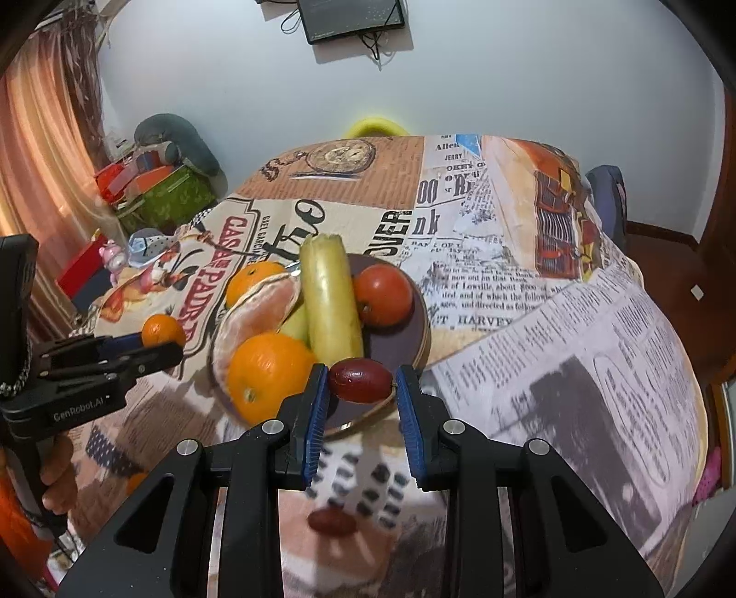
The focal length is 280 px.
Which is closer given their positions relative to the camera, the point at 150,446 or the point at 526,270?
the point at 150,446

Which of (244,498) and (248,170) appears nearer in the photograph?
(244,498)

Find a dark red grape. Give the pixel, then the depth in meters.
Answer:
(361,379), 0.114 meters

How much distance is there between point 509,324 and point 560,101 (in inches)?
49.50

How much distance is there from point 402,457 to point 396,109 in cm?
126.0

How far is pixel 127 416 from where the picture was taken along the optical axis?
0.204 meters

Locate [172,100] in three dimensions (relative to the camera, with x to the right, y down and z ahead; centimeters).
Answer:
(-105.7, -115.0, 102.0)

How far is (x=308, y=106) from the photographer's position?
1.047m

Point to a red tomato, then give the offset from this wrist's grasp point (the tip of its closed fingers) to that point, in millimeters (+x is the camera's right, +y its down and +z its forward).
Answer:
(382, 296), offset (15, -43, 76)

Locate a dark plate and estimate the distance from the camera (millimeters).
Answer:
[414, 331], 208 millimeters

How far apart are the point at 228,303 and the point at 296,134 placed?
4.091 feet

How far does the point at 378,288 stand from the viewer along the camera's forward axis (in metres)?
0.206

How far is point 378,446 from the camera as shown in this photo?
0.171m

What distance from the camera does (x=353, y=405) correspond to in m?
0.179

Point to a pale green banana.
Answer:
(329, 305)

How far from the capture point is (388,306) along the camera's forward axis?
0.674ft

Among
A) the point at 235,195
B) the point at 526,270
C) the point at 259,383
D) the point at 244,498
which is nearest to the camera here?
the point at 244,498

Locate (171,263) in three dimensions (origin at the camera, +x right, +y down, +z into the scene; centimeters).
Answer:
(-27.7, -6.0, 35.1)

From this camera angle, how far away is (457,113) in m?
0.954

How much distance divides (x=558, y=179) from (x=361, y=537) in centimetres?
51.2

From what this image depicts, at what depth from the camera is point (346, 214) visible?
16.16 inches
